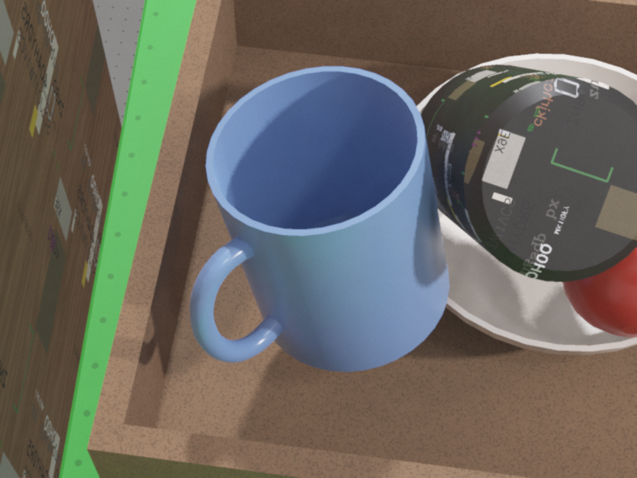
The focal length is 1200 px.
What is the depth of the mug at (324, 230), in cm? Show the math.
Real size: about 13.8 cm
Edge pixels: (313, 367), (338, 66)
Apparent size = sqrt((338 - 313)^2 + (367 - 66)^2) = 302 px
Depth = focal length * real size / apparent size = 1200 * 13.8 / 302 = 54.8 cm
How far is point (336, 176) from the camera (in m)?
0.578
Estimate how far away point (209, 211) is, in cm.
66.7
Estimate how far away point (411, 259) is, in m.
0.507
